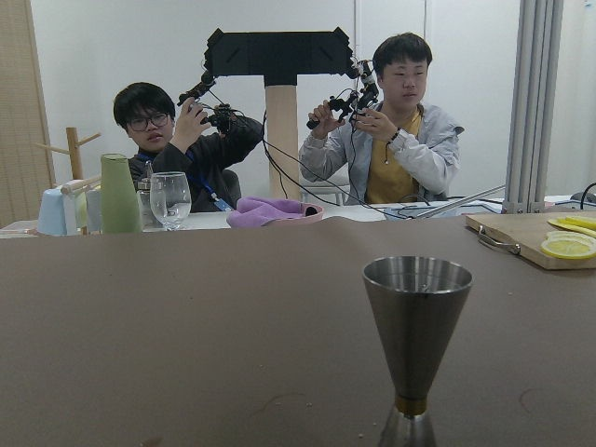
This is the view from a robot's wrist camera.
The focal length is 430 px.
How far is the point at column 111, row 188 from me, looking through this camera?
Answer: about 78.8cm
What's the z-distance of the point at column 133, row 268 from the camera?
Answer: about 57.2cm
the depth at the point at column 549, row 294?
Answer: about 45.0cm
Which object has the greater depth, the point at column 270, row 411 or the point at column 307, row 250?
Answer: the point at column 307, row 250
How far is the point at column 303, row 356 from where the picture was taken?
Answer: about 34.6cm
What's the camera depth reading for the point at column 33, row 418?
Answer: about 27.9cm
